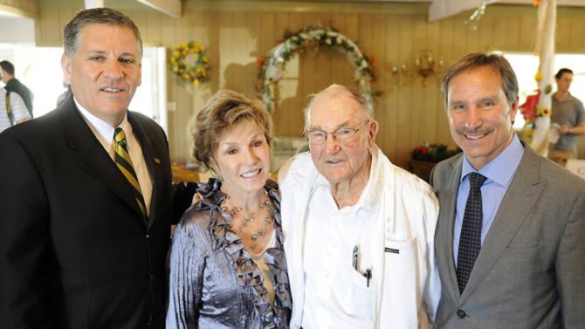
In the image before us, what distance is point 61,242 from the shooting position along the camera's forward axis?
1.59 m

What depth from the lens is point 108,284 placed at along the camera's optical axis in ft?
5.51

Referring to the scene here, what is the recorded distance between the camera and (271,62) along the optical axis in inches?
283

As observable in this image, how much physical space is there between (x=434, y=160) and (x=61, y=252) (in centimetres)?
624

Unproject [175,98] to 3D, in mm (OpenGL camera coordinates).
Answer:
(-1736, 981, -7551)

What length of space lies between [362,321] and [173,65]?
6230 millimetres

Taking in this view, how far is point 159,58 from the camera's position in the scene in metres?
7.30

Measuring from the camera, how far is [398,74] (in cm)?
778

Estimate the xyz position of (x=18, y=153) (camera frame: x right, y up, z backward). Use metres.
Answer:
(-0.82, 0.03, -1.53)

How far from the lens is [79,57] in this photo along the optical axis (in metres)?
1.70

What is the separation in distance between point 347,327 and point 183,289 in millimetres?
614

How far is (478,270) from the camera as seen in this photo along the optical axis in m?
1.71

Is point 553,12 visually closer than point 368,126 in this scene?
No

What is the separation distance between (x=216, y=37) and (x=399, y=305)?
6.34 meters

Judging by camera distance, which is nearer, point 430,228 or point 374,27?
point 430,228

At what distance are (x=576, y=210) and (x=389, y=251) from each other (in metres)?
0.61

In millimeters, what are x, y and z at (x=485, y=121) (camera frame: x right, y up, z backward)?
(664, 147, -1753)

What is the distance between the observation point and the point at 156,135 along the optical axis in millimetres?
2137

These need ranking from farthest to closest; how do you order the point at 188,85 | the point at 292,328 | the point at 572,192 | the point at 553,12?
the point at 188,85 > the point at 553,12 > the point at 292,328 > the point at 572,192

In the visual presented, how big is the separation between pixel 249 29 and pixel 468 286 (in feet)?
21.0

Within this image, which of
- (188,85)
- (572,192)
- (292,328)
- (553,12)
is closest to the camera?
(572,192)

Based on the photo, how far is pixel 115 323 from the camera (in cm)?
172

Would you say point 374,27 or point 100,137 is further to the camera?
point 374,27
